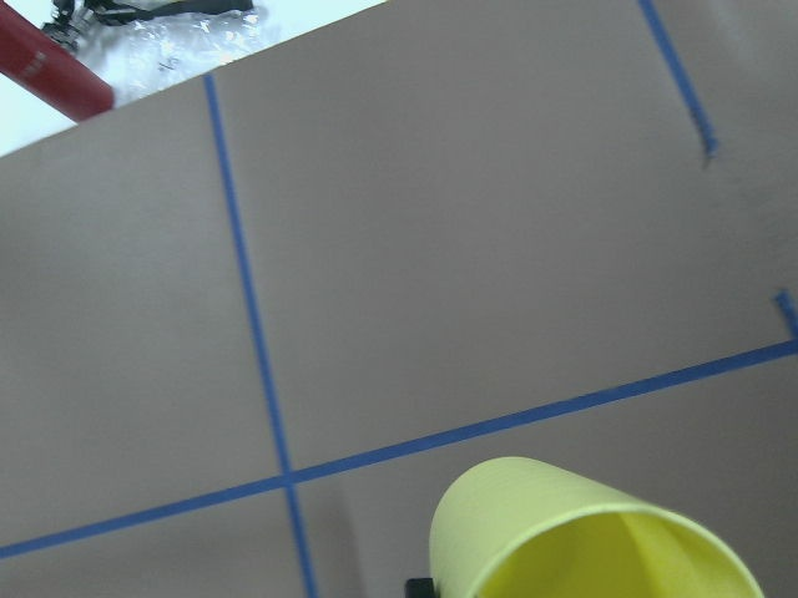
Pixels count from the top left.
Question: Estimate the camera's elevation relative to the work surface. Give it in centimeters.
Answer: It's 45.9cm up.

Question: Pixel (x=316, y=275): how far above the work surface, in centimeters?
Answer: Its height is 0.0cm.

